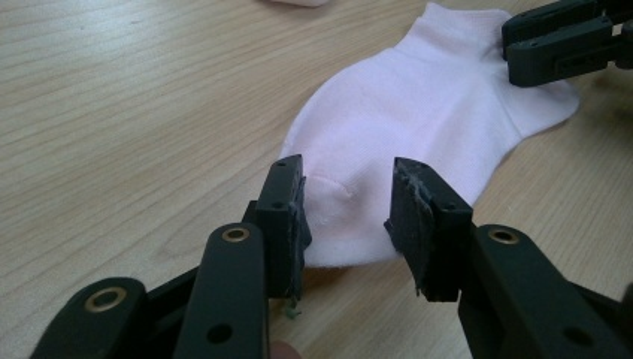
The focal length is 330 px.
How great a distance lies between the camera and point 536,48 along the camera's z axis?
0.502ft

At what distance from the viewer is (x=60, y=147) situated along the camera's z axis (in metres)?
0.10

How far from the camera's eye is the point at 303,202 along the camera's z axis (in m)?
0.10

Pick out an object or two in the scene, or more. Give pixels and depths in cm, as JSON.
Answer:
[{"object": "sock", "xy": [417, 127], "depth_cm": 13.5}]

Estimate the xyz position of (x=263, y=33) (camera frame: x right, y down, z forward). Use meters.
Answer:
(-0.025, -0.068, 0.151)

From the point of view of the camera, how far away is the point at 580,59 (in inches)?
5.98

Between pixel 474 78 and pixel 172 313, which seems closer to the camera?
pixel 172 313

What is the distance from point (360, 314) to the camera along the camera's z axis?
3.92 inches

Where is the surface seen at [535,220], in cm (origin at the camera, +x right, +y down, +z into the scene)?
(9.2, 1.7, 13.5)

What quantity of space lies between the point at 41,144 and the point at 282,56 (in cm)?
9.6

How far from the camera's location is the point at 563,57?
0.15 m

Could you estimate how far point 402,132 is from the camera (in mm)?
130

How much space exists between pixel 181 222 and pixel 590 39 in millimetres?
188

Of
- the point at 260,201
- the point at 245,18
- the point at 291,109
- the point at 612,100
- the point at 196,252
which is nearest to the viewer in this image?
the point at 260,201

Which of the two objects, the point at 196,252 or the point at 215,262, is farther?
the point at 196,252

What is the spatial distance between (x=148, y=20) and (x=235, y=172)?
84 mm

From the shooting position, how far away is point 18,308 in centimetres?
8.1

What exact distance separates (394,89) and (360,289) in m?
0.09
